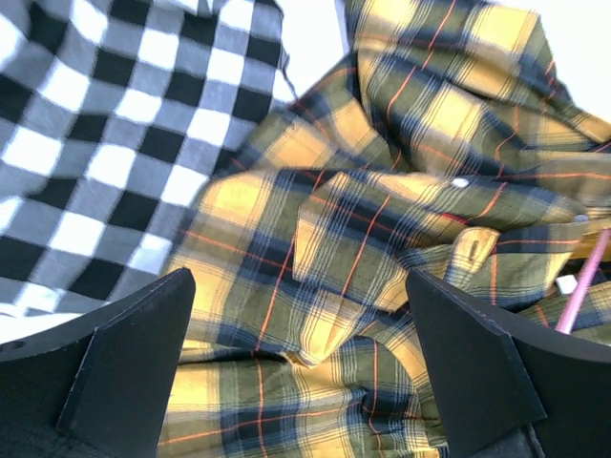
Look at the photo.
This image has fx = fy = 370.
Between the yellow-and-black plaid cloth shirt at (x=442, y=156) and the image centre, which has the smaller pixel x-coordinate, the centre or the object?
The centre
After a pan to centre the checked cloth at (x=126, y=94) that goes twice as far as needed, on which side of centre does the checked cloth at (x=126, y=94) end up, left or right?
Right
